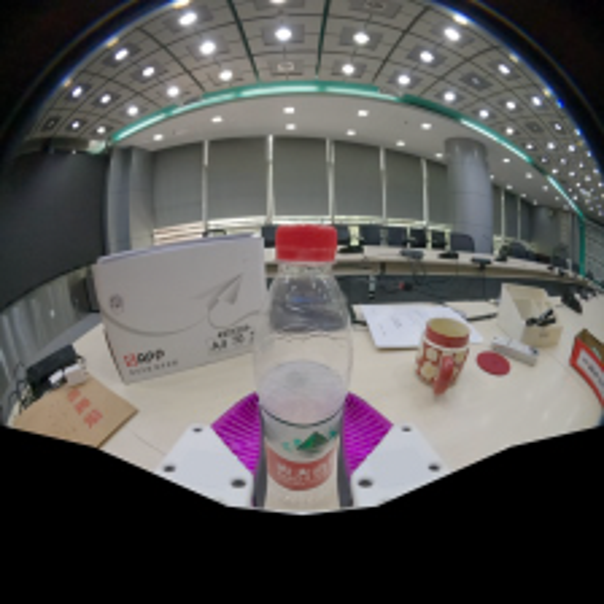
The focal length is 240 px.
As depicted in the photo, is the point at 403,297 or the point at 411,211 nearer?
the point at 403,297

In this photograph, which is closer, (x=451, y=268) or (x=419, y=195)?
(x=451, y=268)

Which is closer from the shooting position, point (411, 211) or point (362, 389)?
point (362, 389)

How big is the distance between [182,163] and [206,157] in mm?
571

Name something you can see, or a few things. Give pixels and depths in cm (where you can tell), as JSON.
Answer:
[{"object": "patterned sleeve", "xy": [446, 351], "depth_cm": 29.4}, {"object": "red-and-white label", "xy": [303, 470]}, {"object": "pale tabletop", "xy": [190, 405], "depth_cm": 29.3}]

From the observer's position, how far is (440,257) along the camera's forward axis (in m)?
1.800

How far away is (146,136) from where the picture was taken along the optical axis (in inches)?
105.96

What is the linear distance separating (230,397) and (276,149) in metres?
5.392

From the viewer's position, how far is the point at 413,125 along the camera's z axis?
304.7cm

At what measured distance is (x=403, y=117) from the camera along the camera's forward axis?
2.827m

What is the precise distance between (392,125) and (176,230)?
4.937 metres

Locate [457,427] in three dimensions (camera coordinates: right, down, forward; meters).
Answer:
(0.205, 0.169, 0.228)

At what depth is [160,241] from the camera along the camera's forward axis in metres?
4.397

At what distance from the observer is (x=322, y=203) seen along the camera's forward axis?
5004 millimetres

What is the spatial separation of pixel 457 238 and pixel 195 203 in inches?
198.67

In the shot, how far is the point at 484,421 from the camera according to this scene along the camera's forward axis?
8.58 inches

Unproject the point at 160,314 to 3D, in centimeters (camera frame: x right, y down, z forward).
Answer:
(-23.2, 2.2, 33.2)

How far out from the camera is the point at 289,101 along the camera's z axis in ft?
8.534
